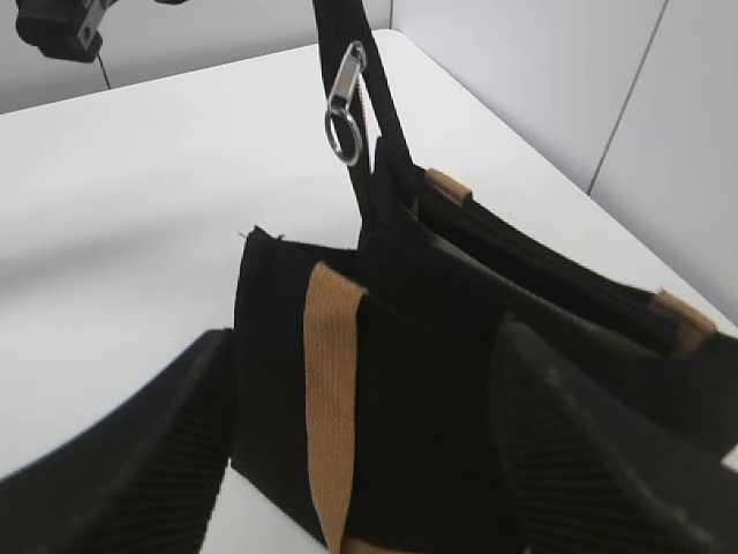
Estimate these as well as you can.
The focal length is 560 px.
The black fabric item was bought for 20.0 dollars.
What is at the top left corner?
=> It is part of a dark object with a blocky end, hanging over the white surface.
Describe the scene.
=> A black fabric item with tan trim sits on a white surface, with a black strip carrying a metal ring pull rising from it. Two dark, blurry gripper fingers reach in from the bottom of the view. Light grey panels stand behind the white surface.
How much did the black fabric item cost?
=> Can't tell from the photo.
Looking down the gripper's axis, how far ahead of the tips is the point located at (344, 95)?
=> 0.141 meters
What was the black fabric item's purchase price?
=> It was bought for 20.0 dollars.
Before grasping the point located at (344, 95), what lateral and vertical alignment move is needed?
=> Left: 0.006 meters and up: 0.037 meters
